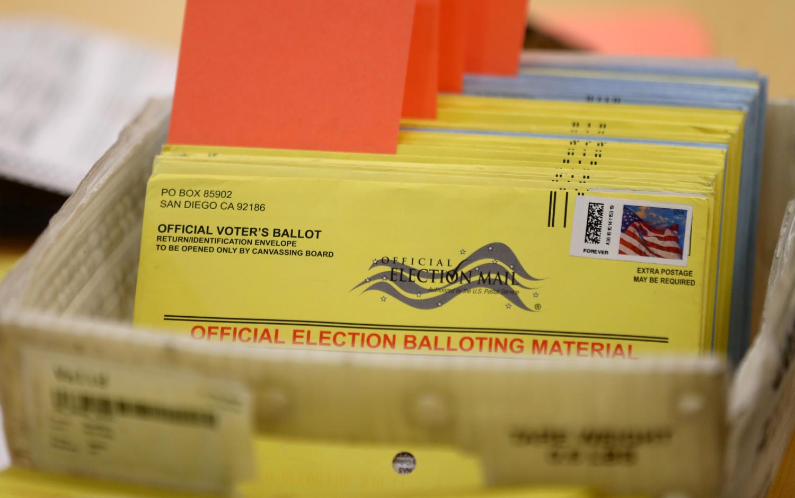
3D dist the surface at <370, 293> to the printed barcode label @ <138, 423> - 13 cm.
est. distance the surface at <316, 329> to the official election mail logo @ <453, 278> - 6 cm.
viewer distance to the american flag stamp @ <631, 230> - 48 cm.
